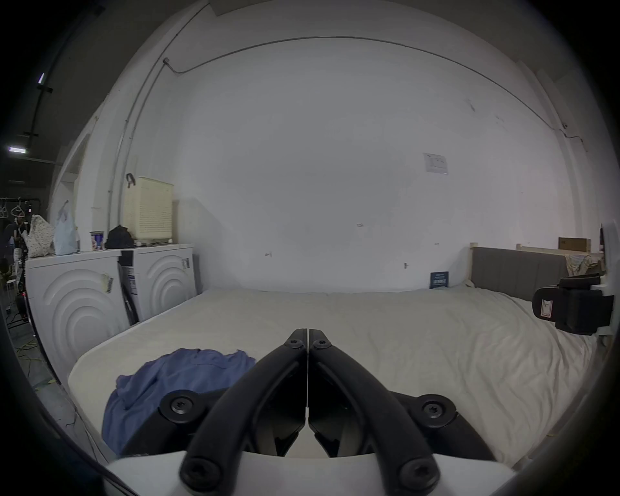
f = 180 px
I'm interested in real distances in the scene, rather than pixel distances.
> The spot at pixel (449, 260) and the spot at pixel (461, 264): distance?
14.7cm
> Find the distance between the spot at pixel (461, 264) and the camera.
114.7cm
> Estimate the real-world distance between the spot at pixel (388, 125) and the spot at pixel (371, 245).
96.4cm
